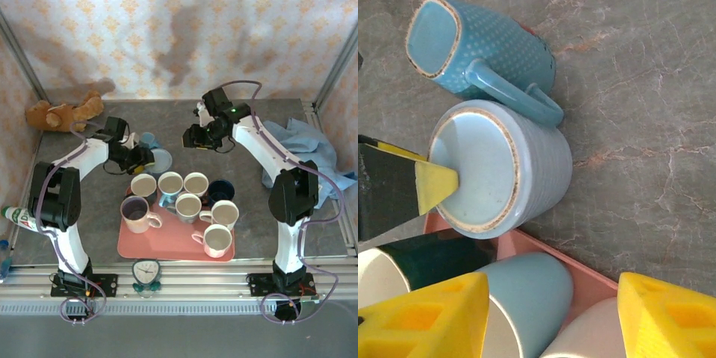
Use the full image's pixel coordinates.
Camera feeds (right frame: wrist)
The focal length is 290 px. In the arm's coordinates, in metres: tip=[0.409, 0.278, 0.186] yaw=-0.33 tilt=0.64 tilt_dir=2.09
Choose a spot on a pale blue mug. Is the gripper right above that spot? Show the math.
Pale blue mug: at (500, 168)
Where the gripper would land: (652, 212)
Error right in the image: about -0.084 m
Error up in the image: about 0.035 m
Image right, in the arm's axes = (cos(yaw), sin(yaw)) = (cos(-0.33), sin(-0.33)) = (0.946, -0.324)
Image up, in the arm's axes = (-sin(yaw), cos(yaw)) = (0.324, 0.946)
Move = error right * image right + error up * image up = -0.084 * (0.946, -0.324) + 0.035 * (0.324, 0.946) = (-0.068, 0.060) m
Target = tip + move = (0.409, 0.278) + (-0.068, 0.060) = (0.341, 0.338) m
Length of the move = sqrt((-0.068)^2 + 0.060^2) = 0.091 m
Lined up (within 0.02 m)? 0.091 >= 0.02, so no
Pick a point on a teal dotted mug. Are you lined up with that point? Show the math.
Teal dotted mug: at (491, 52)
Where the gripper would land: (652, 212)
Error right in the image: about -0.094 m
Error up in the image: about 0.116 m
Image right, in the arm's axes = (cos(yaw), sin(yaw)) = (cos(-0.33), sin(-0.33)) = (0.946, -0.324)
Image up, in the arm's axes = (-sin(yaw), cos(yaw)) = (0.324, 0.946)
Move = error right * image right + error up * image up = -0.094 * (0.946, -0.324) + 0.116 * (0.324, 0.946) = (-0.051, 0.140) m
Target = tip + move = (0.409, 0.278) + (-0.051, 0.140) = (0.358, 0.418) m
Length of the move = sqrt((-0.051)^2 + 0.140^2) = 0.149 m
Lined up (within 0.02 m)? 0.149 >= 0.02, so no
